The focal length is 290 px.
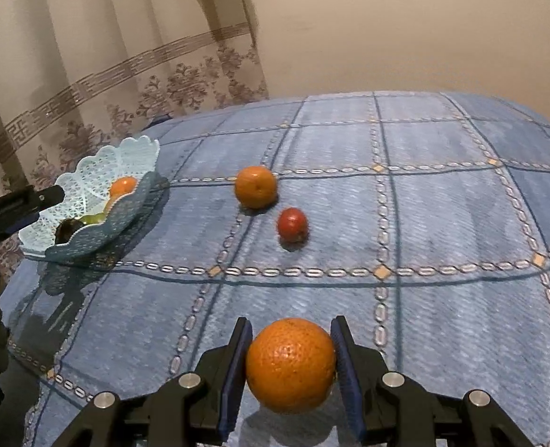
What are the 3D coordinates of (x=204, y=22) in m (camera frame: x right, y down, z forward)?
(-0.260, -0.730, 0.846)

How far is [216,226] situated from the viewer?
0.876ft

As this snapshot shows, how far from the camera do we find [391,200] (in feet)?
0.78

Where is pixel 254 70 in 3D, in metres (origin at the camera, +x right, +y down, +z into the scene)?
(-0.089, -0.624, 1.063)

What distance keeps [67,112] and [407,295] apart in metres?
0.64

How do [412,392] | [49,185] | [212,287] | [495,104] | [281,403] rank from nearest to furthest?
1. [412,392]
2. [281,403]
3. [212,287]
4. [495,104]
5. [49,185]

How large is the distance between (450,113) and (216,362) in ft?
1.41

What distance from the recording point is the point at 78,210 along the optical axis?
351 mm

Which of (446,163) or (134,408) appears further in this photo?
(446,163)

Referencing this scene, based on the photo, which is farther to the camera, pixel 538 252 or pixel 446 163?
pixel 446 163

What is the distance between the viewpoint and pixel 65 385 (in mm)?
160

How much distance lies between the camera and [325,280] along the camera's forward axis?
0.636ft

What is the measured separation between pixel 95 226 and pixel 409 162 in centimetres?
31.0

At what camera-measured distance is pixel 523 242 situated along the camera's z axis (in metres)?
0.16

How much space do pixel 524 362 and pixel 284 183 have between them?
0.26 meters

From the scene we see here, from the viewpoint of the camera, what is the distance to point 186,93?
29.21 inches

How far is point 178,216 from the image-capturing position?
0.29 meters

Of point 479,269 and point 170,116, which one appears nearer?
point 479,269

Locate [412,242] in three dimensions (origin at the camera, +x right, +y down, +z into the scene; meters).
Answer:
(0.102, 0.013, 0.199)

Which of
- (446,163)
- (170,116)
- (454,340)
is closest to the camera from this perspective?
(454,340)

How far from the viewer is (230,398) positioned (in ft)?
0.23

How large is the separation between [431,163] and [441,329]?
185 millimetres

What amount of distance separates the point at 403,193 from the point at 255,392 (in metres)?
0.21
